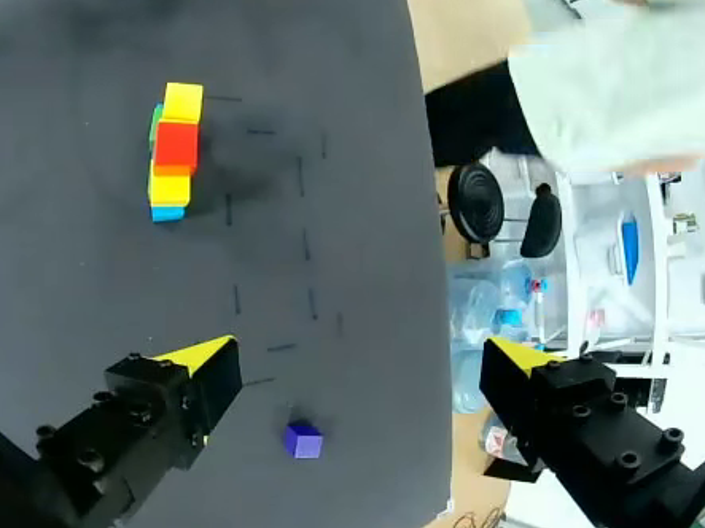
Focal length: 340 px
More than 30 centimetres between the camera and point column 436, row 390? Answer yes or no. Yes
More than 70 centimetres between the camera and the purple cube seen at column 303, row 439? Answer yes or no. No
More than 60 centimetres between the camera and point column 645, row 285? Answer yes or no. Yes
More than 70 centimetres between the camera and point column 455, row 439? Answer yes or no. Yes
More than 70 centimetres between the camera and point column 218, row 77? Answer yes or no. No
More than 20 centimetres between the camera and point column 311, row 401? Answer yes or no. Yes
